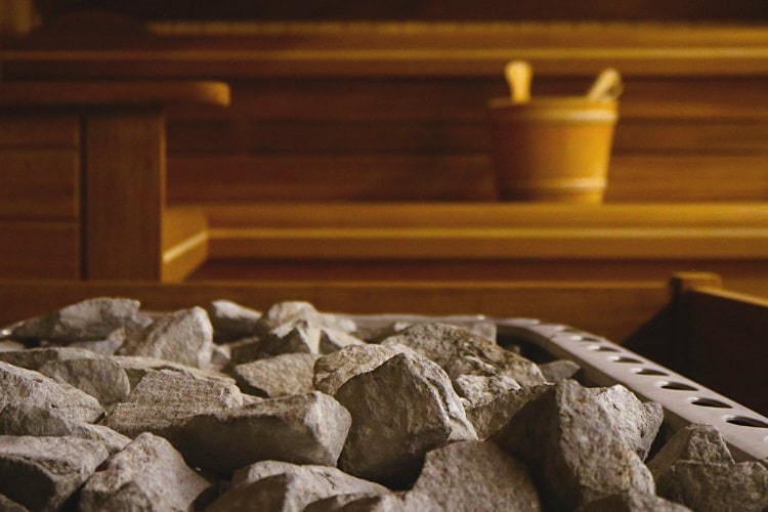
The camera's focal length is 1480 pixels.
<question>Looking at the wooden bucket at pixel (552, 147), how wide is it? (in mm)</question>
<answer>219 millimetres, roughly.</answer>
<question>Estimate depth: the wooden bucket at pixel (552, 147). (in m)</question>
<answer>I'd estimate 2.703 metres.</answer>
